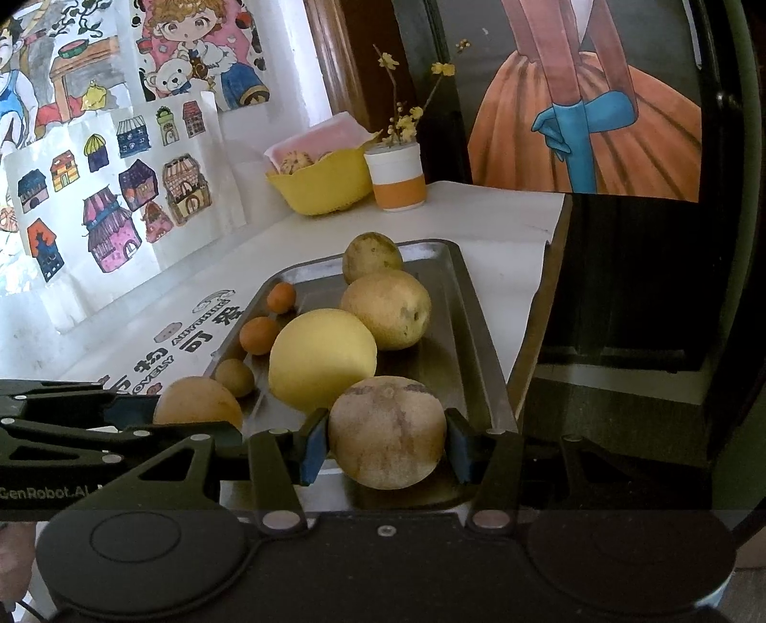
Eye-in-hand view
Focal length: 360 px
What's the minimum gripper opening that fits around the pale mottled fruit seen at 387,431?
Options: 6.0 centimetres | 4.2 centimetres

4.2 centimetres

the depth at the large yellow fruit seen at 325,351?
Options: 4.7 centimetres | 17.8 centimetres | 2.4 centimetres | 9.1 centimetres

17.8 centimetres

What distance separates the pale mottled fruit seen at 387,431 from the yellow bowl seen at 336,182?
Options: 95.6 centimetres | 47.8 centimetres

47.8 centimetres

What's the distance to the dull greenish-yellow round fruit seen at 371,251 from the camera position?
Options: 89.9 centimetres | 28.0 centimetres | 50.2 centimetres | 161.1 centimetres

28.0 centimetres

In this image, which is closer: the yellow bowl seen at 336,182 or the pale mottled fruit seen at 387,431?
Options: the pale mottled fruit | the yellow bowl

the pale mottled fruit

